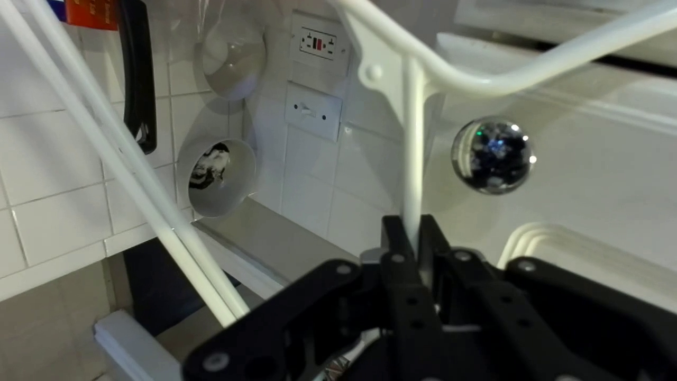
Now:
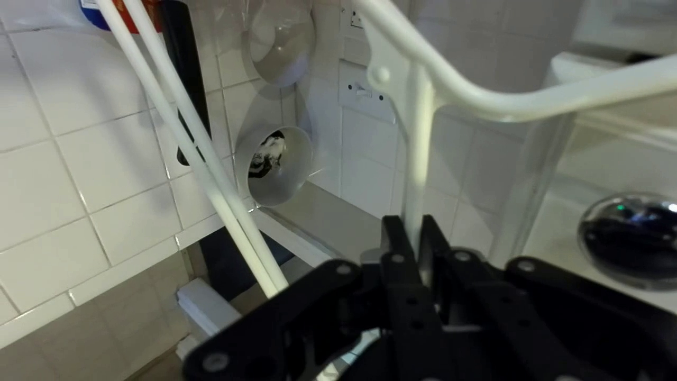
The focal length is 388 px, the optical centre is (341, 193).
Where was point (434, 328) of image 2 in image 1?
on the gripper
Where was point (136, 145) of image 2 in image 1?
[74, 140]
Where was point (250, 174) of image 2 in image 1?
[191, 185]
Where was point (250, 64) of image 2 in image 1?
[201, 76]
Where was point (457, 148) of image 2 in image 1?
[390, 166]
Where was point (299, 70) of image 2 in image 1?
[248, 87]
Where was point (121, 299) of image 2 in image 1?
[27, 330]
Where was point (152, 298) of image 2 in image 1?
[64, 331]
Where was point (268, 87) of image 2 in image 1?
[217, 100]
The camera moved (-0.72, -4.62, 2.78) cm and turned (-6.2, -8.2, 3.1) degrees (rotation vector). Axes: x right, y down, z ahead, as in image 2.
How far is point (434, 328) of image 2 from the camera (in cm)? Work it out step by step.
Match in image 1: it moves with the camera, so can't triangulate
Depth by eye ≈ 8.7 cm
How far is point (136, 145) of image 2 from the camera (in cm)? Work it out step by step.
Match in image 1: (74, 140)
Lens distortion: small
Without the rotation = (74, 140) rotated by (6.2, 8.2, -3.1) degrees = (142, 115)
Shift in y = 115 - 145 = -30 px
Pixels from centre = 115 - 193 = -78 px
Depth = (focal length · move down - pixels from centre · move ahead) / shift = (388 · (-4.62) - (-78) · 2.78) / (-30) = (-1792.56 - (-216.84)) / (-30) = -1575.72 / (-30) = 52.5 cm
